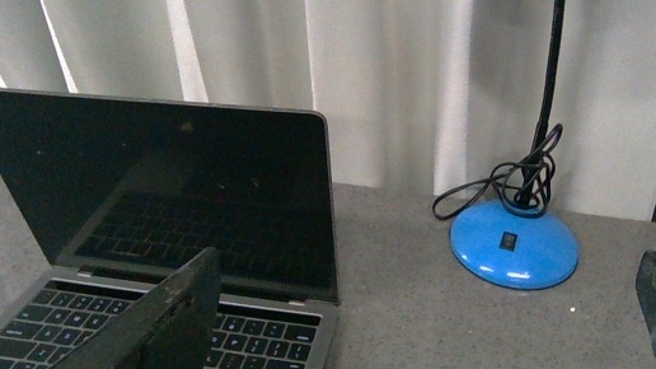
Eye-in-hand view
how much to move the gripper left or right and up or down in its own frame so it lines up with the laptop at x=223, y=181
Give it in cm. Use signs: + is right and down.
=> -13.4, 15.7
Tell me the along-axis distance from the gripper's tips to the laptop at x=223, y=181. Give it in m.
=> 0.264
